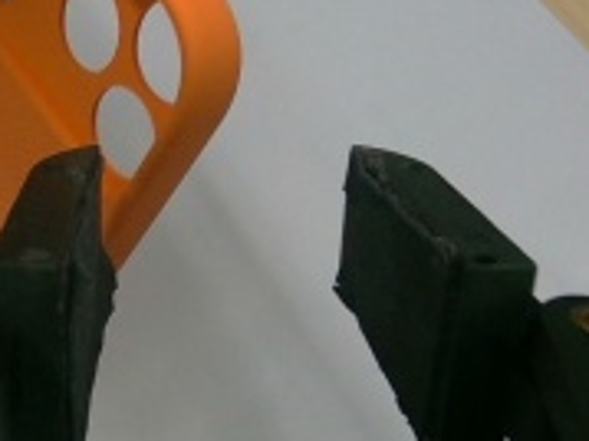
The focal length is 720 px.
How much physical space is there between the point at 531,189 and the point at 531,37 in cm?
9.3

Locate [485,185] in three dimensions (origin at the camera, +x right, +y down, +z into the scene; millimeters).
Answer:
(83, -16, 339)

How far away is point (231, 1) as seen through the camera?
337 mm

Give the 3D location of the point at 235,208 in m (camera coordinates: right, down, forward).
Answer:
(-0.025, -0.005, 0.292)

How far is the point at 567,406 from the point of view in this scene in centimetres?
6.9

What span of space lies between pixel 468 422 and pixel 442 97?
287mm

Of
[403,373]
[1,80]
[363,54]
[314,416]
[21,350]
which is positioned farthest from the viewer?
[363,54]

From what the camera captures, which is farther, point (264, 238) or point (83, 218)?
point (264, 238)

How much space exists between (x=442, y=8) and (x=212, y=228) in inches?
7.19

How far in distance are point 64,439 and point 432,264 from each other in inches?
1.70

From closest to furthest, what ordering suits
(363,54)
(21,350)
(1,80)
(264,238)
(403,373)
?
(21,350) < (403,373) < (1,80) < (264,238) < (363,54)

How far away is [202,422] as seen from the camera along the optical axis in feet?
0.83

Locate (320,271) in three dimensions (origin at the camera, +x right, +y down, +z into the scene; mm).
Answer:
(9, 20, 293)

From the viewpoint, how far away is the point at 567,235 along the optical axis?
34.2 centimetres

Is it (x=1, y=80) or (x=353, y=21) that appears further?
(x=353, y=21)

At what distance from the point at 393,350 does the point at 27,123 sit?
0.09m

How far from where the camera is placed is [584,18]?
44.5cm

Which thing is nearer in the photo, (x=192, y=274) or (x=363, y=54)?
(x=192, y=274)

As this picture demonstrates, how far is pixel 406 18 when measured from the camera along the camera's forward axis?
1.209 feet

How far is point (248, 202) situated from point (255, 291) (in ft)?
0.12

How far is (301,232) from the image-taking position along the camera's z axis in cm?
29.8

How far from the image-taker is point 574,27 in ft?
1.44

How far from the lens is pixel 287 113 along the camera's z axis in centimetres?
32.0
